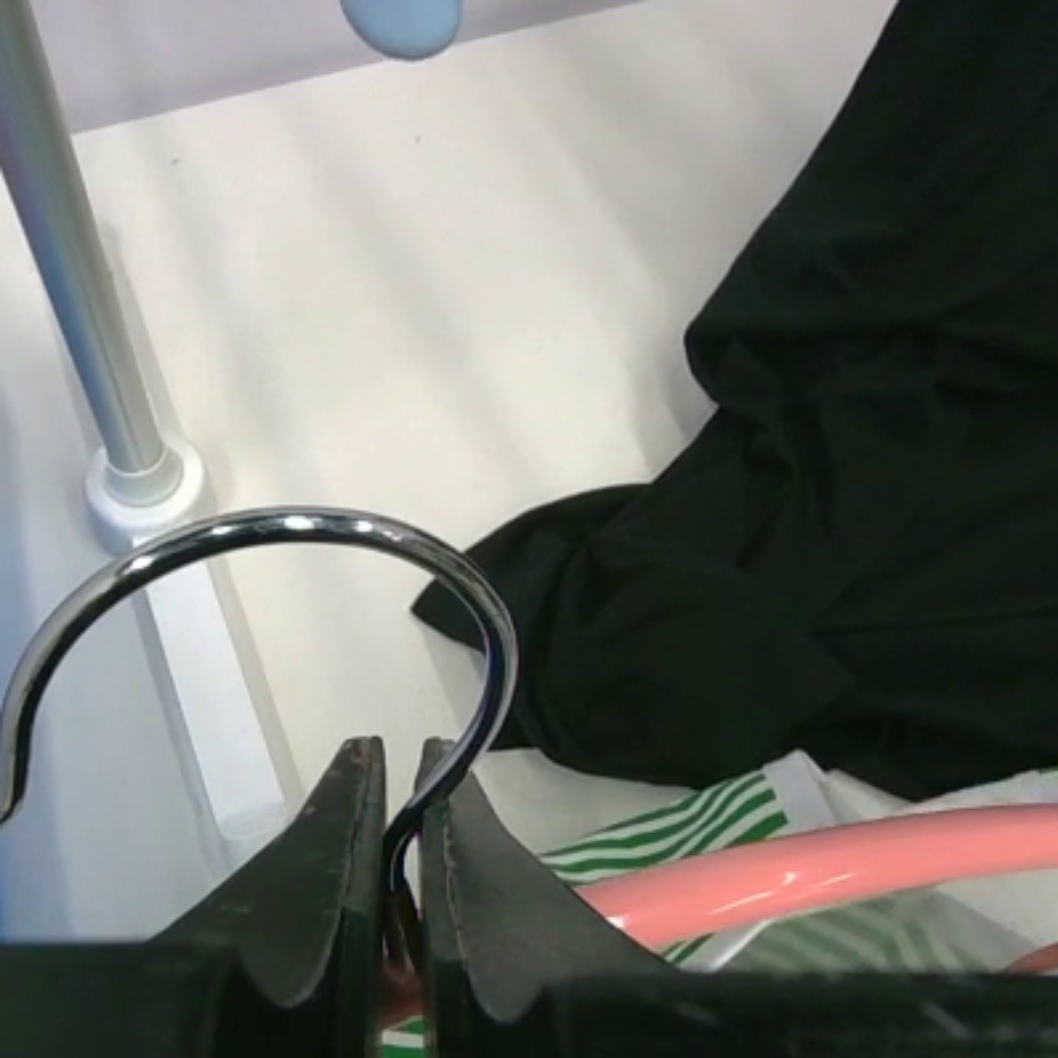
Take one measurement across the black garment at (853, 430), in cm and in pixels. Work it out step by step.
True size ≈ 28.4 cm
Edge pixels: (853, 94), (853, 769)
Size in the image = 769 − 94 = 675 px
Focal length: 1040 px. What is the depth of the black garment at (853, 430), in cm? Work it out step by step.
Depth = focal length × true size ÷ size in the image = 1040 × 28.4 ÷ 675 = 43.8 cm
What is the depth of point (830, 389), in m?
0.439
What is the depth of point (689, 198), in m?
0.587
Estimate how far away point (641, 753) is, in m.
0.396
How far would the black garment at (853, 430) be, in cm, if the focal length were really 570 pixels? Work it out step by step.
Depth = focal length × true size ÷ size in the image = 570 × 28.4 ÷ 675 = 24.0 cm
